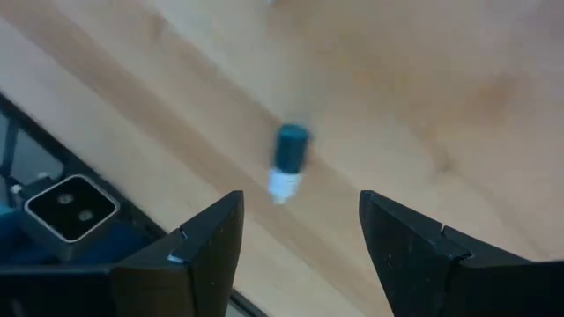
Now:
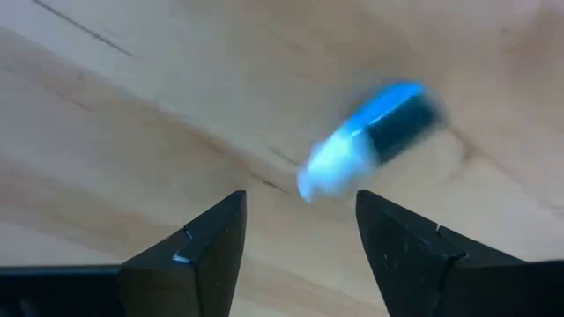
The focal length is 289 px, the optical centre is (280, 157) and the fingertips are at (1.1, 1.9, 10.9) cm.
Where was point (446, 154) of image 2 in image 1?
[428, 163]
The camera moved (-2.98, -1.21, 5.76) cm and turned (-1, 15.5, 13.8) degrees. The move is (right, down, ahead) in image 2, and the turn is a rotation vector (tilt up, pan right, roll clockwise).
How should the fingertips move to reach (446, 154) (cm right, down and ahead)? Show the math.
In image 1: (428, 163)
Lens distortion: small
With the camera's turn undone = (428, 163) rotated by (1, -15.5, -13.8) degrees = (337, 134)
Shift in x = 337 - 446 = -109 px
Pixels from centre = 337 - 280 = 57 px
Depth = (focal length × move right - pixels from centre × move ahead) / shift = (289 × (-2.98) - 57 × 5.76) / (-109) = (-861.22 - 328.32) / (-109) = -1189.54 / (-109) = 10.9 cm
Right of the camera = (x - centre x) × depth / focal length = (446 - 280) × 10.9 / 289 = 6.3 cm
Down from the camera = (y - centre y) × depth / focal length = (154 - 157) × 10.9 / 289 = -0.1 cm
Offset = (right, down, depth) - fingertips = (6.3, -0.1, 10.9) - (1.1, 1.9, 10.9) = (5.2, -2.0, 0.0) cm
If I closed now, would that point be between the fingertips? no
